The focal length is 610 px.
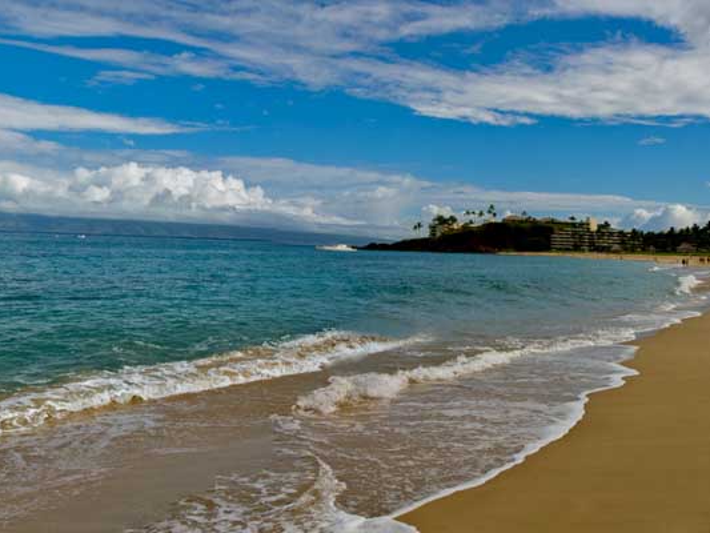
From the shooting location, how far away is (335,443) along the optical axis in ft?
26.2

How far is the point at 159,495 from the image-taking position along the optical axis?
20.4 feet

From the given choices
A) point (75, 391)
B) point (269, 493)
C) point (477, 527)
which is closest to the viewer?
point (477, 527)

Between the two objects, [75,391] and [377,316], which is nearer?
[75,391]

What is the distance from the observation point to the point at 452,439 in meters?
8.09

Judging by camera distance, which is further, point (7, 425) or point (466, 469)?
point (7, 425)

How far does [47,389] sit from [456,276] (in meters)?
48.1

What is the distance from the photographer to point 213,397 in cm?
1070

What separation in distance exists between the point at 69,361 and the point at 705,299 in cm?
3290

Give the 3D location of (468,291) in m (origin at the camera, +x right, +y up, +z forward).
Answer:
(6.88, -1.51, 37.04)

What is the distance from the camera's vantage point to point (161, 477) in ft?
22.0

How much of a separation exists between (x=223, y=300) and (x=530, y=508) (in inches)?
880

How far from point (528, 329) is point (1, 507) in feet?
55.6

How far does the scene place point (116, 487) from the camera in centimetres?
643

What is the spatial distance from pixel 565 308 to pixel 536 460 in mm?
22004

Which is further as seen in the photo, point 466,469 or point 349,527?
point 466,469

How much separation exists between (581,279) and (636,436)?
50.2 meters

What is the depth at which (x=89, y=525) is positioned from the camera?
5.44 m

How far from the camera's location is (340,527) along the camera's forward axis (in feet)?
17.6

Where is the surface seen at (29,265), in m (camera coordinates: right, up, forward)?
(-26.23, 0.04, 49.34)

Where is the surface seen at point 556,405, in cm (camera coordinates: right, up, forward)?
(326, -226, 987)

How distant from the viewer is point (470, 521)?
532cm

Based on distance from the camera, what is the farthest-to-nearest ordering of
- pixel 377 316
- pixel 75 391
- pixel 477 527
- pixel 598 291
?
pixel 598 291, pixel 377 316, pixel 75 391, pixel 477 527
